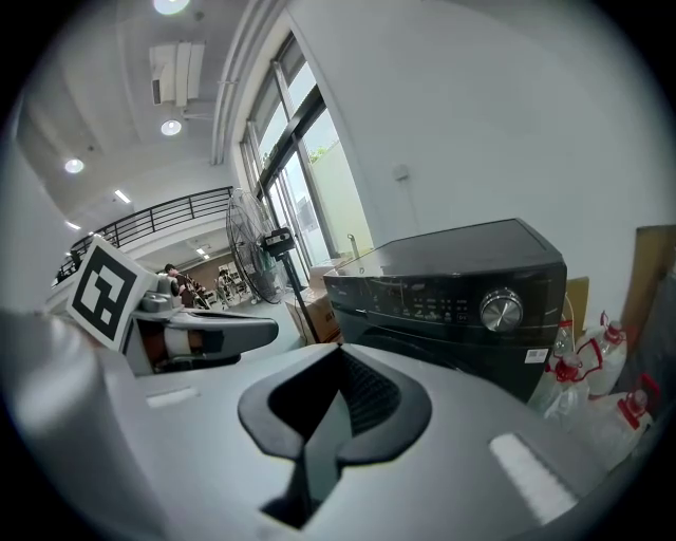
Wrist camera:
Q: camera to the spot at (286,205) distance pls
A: 2607 mm
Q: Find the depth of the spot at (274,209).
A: 3052 mm
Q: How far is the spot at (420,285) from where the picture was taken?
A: 268 mm
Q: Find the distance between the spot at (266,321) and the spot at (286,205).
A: 2830 mm
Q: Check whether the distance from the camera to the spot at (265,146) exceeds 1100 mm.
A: yes
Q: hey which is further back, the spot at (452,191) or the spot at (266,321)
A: the spot at (452,191)
